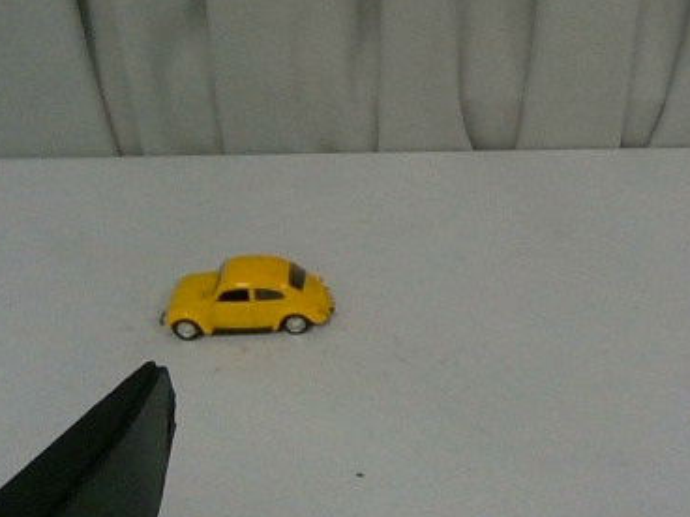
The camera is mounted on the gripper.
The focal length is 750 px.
For the fingers to line up with the toy @ (x=257, y=293), the hand should shift 82 millimeters left.
The depth of the toy @ (x=257, y=293) is 440 millimeters.
